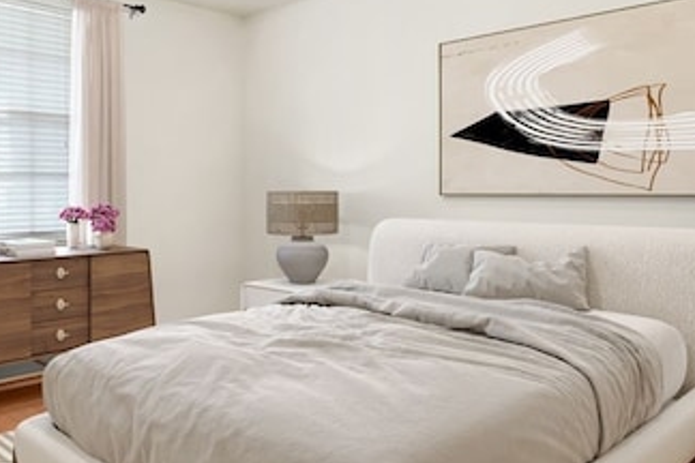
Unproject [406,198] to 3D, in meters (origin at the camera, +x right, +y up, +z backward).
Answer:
(0.36, 0.23, -4.32)

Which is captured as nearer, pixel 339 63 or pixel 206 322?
pixel 206 322

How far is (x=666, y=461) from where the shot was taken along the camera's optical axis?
2465 mm

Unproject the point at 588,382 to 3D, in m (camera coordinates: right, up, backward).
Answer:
(0.75, -0.47, -2.23)

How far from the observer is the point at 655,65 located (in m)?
3.33

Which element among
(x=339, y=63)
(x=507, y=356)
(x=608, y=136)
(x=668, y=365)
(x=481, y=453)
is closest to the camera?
(x=481, y=453)

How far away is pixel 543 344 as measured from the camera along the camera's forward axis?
2386mm

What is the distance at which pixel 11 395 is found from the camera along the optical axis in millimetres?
3692

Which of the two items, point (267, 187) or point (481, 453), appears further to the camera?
point (267, 187)

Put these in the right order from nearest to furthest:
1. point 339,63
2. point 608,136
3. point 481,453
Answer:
point 481,453, point 608,136, point 339,63

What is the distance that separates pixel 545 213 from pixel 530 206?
0.09 m

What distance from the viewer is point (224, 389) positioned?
188 cm

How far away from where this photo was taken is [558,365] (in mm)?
2267

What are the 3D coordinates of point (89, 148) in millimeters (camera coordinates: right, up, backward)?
(-1764, 564, -4238)

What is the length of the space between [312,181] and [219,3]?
5.10 ft

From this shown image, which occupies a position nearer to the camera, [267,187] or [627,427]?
[627,427]

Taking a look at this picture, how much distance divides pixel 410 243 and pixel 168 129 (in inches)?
82.3

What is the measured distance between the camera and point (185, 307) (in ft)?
16.4

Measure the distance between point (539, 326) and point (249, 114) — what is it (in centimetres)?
335

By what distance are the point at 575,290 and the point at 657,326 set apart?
1.14ft

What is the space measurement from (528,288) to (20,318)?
2.66 metres

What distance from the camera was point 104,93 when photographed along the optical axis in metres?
4.28

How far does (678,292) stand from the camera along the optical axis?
312 centimetres
